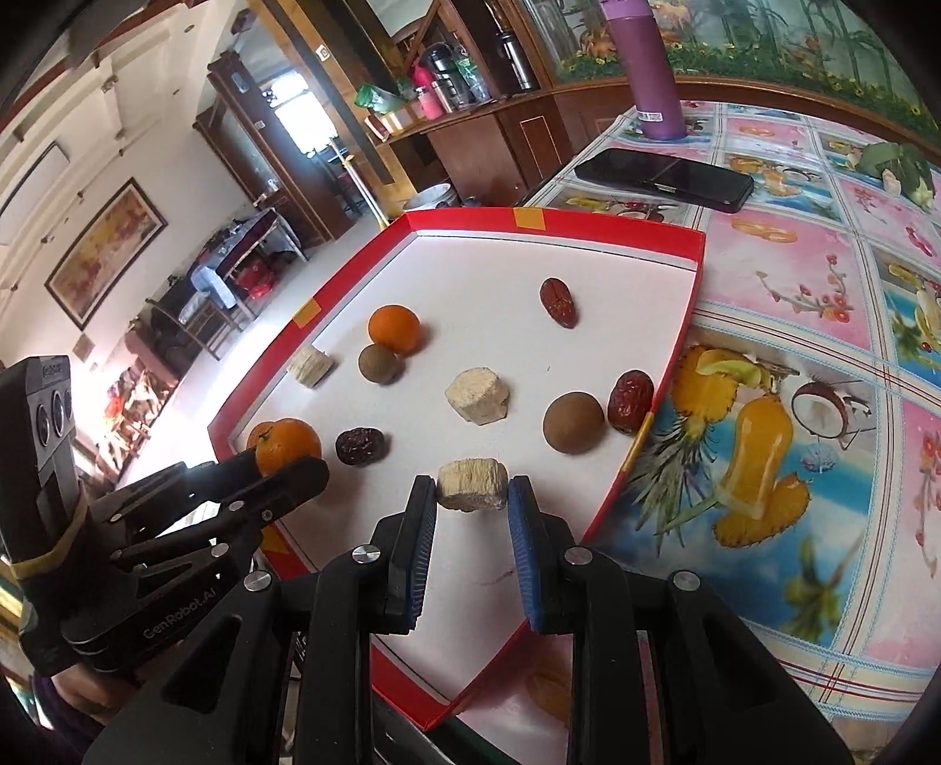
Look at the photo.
(1) If the brown fruit at (632, 396) tows the pale chunk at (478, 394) behind it, which way is the pair heading in the image, right or left?
A) right
B) left
Solution: A
(2) Which way would a fan aimed from the pale chunk at the brown fruit at (632, 396) push the air, right or left as seen by the camera?
A) right
B) left
Solution: A
(3) If y coordinates were measured upward from the bottom edge of the photo, which of the phone or the brown fruit at (632, 396) would have the larger y?
A) the brown fruit
B) the phone
Solution: B
(4) To get the phone out of the picture by the longest sideways route, do I slide it left or right?
A) left
B) right
Solution: A
(5) Would the phone appear on the left or right if this photo were shown unmirrored?
A) left
B) right
Solution: B
(6) Pushing a blind up over this picture from the bottom, which disappears first: the phone or the brown fruit at (632, 396)?
A) the brown fruit
B) the phone
Solution: A
